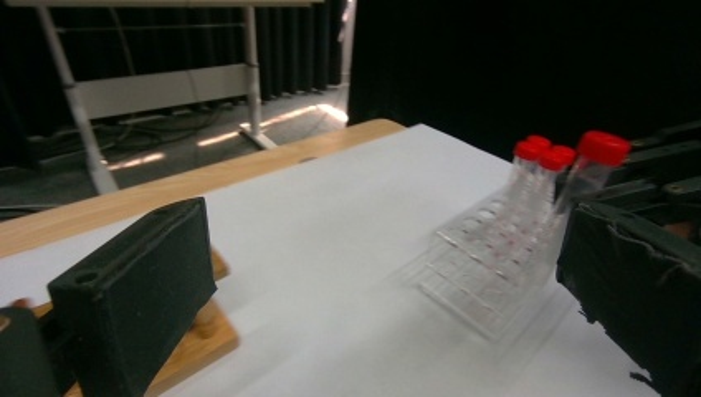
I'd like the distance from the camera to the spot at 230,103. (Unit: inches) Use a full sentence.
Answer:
Relative to the camera, the spot at 230,103 sits at a depth of 89 inches.
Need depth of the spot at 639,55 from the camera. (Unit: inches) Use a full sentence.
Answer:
The camera sees the spot at 639,55 at a depth of 35 inches.
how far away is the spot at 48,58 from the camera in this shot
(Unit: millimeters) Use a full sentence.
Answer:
Relative to the camera, the spot at 48,58 sits at a depth of 1648 millimeters.
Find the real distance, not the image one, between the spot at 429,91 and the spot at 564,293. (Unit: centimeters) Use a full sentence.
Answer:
A straight line from the spot at 429,91 to the spot at 564,293 would be 126 centimeters long.
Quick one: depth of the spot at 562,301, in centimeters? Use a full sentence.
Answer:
The range from the camera to the spot at 562,301 is 35 centimeters.
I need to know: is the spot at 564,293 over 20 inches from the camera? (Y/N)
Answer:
N.
